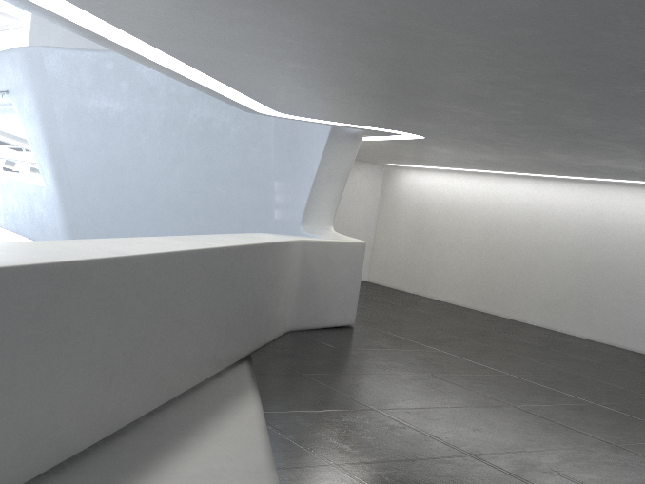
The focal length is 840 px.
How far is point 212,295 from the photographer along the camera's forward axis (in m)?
10.4

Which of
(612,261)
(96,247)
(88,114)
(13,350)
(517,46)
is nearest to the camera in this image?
(13,350)

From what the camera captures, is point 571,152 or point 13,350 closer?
point 13,350

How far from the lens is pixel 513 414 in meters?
11.0

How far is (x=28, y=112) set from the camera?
86.1 feet

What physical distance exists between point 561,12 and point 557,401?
789 cm

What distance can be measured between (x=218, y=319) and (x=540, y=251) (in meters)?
13.0

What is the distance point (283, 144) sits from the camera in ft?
66.0

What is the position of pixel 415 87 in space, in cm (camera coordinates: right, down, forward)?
(107, -178, 965)

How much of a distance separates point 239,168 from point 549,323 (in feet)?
28.9

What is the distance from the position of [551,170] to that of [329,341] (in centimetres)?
760

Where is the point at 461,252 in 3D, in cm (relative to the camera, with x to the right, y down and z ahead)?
(402, 30, 2418)

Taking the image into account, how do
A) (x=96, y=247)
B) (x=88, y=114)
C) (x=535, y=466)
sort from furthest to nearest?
(x=88, y=114), (x=535, y=466), (x=96, y=247)

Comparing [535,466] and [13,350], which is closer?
[13,350]

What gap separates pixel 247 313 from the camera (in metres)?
12.2

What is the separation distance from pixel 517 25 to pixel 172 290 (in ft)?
15.3

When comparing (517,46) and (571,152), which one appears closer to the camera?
(517,46)

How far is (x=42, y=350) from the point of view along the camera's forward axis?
6426 mm

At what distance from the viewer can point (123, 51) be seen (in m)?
9.58

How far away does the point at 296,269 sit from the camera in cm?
1505

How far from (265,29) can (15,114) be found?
2335 cm

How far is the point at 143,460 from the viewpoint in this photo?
762cm

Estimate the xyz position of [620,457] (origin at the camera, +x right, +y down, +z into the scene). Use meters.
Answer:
(3.39, 2.45, 9.52)
